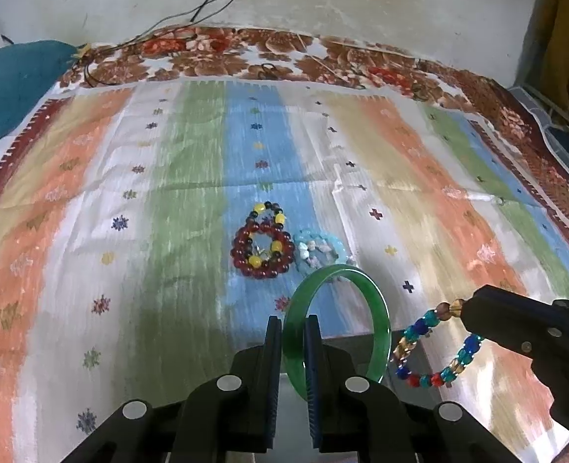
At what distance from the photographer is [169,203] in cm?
37.0

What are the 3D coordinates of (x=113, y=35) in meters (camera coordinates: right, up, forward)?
(-0.556, 0.649, 0.721)

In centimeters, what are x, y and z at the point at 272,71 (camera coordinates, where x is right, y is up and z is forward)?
(-3.2, 42.4, 72.6)

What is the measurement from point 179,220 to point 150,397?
21.1cm

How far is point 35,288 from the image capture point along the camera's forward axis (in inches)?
9.71

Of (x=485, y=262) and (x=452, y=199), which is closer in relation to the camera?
(x=485, y=262)

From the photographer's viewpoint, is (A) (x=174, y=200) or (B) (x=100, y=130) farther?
(B) (x=100, y=130)

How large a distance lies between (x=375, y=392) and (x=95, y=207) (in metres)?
0.392

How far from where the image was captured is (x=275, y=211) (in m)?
0.380

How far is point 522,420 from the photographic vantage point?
20.8 cm

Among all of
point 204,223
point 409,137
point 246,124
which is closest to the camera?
point 204,223

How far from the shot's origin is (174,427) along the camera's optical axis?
0.061 metres

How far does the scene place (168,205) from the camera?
366 mm

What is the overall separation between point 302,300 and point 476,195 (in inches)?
20.47

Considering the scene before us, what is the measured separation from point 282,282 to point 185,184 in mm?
196

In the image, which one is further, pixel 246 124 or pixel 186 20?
pixel 186 20

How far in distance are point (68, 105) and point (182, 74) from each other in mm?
295

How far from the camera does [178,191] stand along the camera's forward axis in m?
0.387

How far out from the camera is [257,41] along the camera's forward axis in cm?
80.0

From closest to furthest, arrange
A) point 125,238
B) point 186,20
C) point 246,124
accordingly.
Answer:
point 125,238 < point 246,124 < point 186,20

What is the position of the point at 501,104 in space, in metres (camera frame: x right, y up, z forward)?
(0.811, 0.498, 0.860)

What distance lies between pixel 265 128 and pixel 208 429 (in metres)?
0.515

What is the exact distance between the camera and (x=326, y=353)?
0.093m
